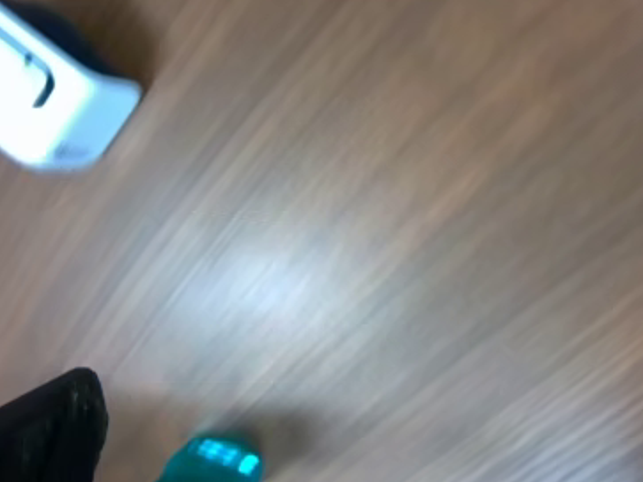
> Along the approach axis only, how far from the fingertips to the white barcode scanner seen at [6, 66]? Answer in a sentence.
The white barcode scanner seen at [6, 66] lies ahead of the gripper tips, along the gripper axis, by 12.5 in.
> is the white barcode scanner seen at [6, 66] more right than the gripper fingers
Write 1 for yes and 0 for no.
0
